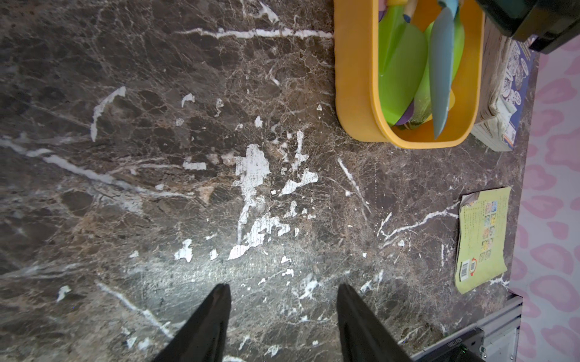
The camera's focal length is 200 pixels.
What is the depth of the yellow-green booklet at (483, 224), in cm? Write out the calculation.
Physical span ≈ 18.1 cm
Opposite edges: (480, 285), (485, 190)
Span in the image = √((485 − 480)² + (285 − 190)²) = 95 px
Depth = focal length × physical span / span in the image = 200 × 18.1 / 95 = 38.1 cm
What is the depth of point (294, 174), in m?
0.213
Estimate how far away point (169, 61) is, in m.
0.159
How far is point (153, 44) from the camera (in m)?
0.154
